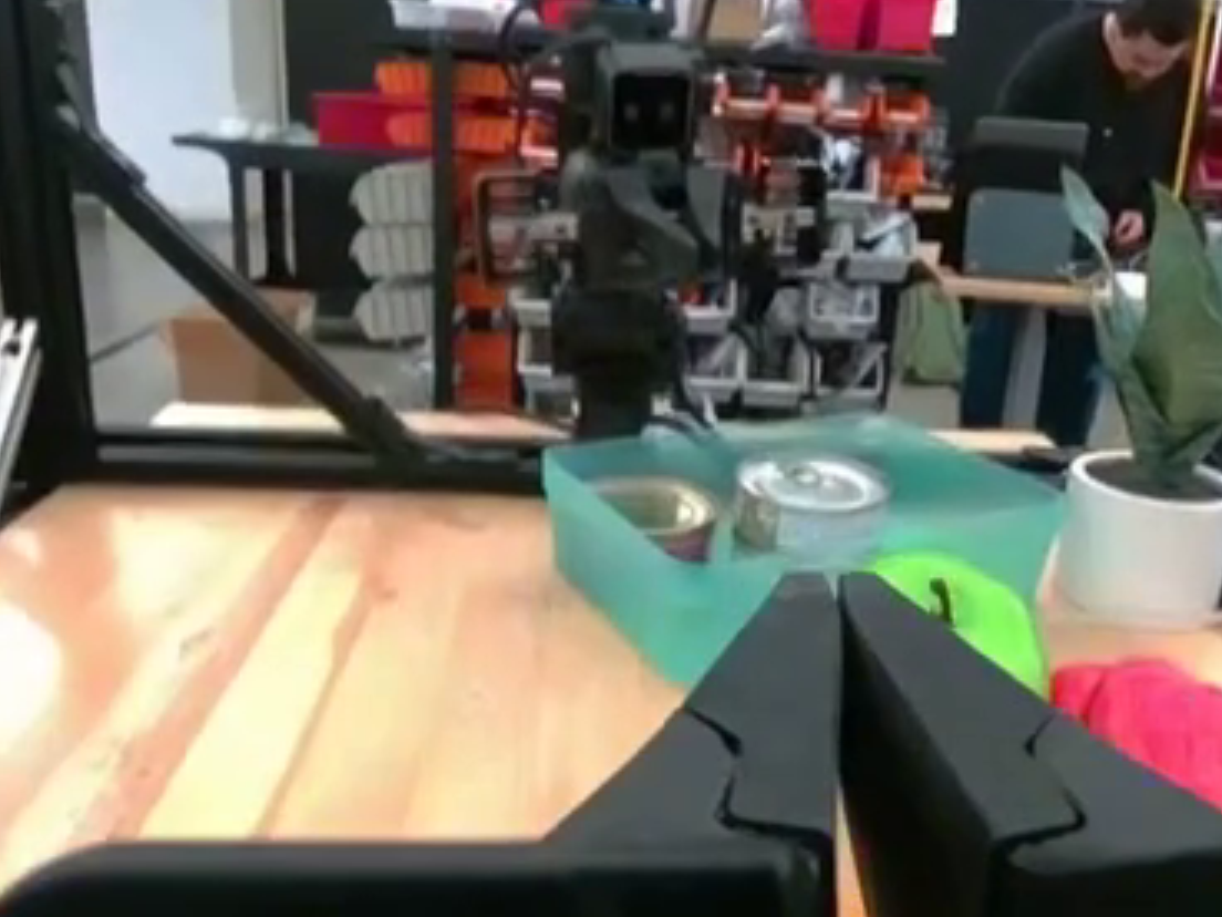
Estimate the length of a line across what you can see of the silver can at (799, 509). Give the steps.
Real span ≈ 8.0 cm
Edge pixels: (735, 509), (884, 509)
Span in pixels = 884 − 735 = 149 px
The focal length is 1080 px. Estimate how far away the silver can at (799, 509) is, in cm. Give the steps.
Distance = focal length × real span ÷ span in pixels = 1080 × 8.0 ÷ 149 = 58.0 cm
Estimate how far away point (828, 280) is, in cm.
232.1
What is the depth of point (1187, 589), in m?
0.605
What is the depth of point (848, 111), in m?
2.235
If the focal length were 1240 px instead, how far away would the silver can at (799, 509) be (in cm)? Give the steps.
Distance = focal length × real span ÷ span in pixels = 1240 × 8.0 ÷ 149 = 66.6 cm
